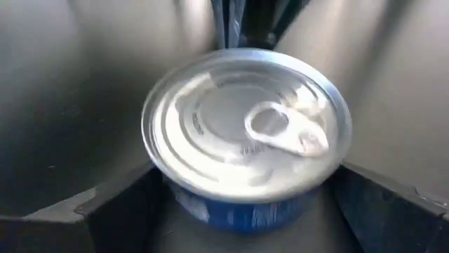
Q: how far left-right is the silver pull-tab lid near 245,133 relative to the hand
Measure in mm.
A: 3 millimetres to the left
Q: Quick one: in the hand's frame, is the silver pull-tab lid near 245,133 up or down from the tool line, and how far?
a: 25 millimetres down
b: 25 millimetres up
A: b
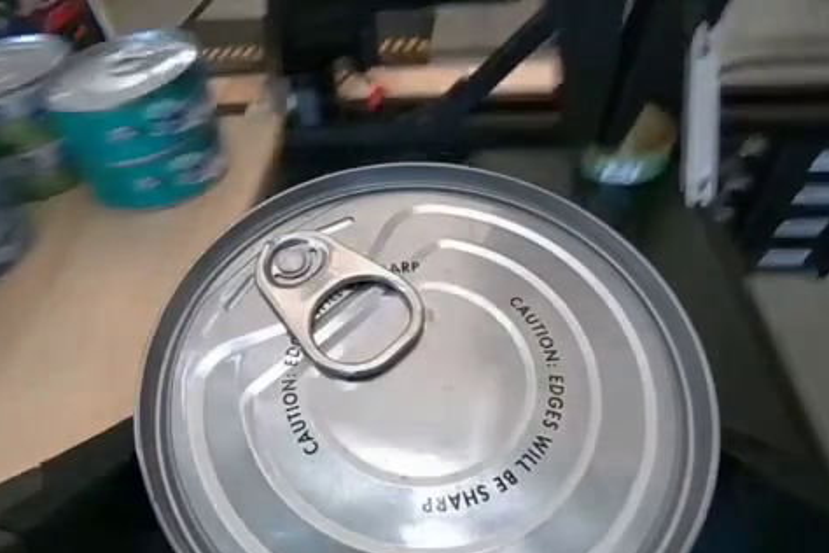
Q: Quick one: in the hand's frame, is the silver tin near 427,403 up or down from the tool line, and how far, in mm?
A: 14 millimetres up
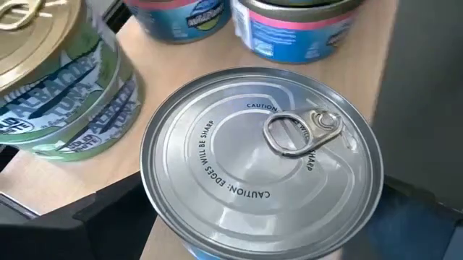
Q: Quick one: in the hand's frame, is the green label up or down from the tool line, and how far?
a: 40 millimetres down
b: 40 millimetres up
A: b
